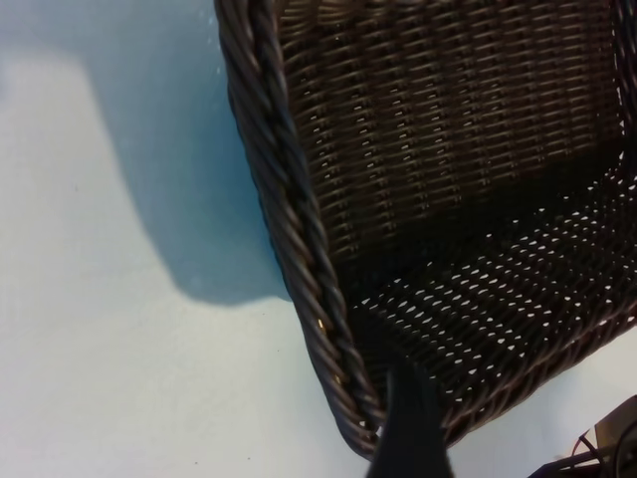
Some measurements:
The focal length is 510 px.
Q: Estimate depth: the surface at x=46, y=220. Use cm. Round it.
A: 18 cm
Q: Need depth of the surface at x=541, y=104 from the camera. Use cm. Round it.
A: 27 cm
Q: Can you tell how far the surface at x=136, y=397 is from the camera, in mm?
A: 212 mm
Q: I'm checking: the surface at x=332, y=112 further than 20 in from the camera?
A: no
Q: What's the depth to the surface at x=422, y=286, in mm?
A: 243 mm
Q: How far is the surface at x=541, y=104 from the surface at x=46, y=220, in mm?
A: 237 mm
